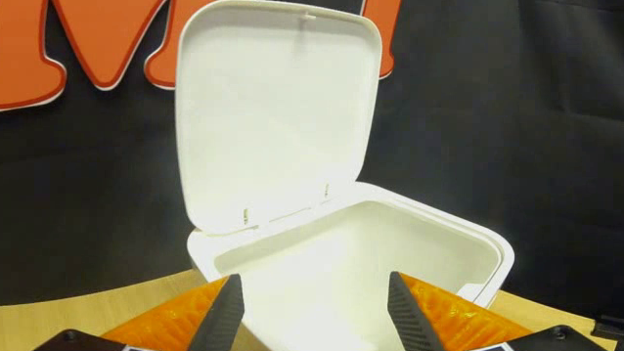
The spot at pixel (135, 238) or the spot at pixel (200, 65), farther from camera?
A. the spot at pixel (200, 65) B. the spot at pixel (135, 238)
B.
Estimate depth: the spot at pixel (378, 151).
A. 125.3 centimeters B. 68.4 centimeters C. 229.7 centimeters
B.
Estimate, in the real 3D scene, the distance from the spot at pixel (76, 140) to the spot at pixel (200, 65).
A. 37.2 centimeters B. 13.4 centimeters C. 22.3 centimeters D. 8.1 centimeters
C.
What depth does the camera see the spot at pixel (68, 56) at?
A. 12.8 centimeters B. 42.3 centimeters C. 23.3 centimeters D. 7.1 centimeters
C.
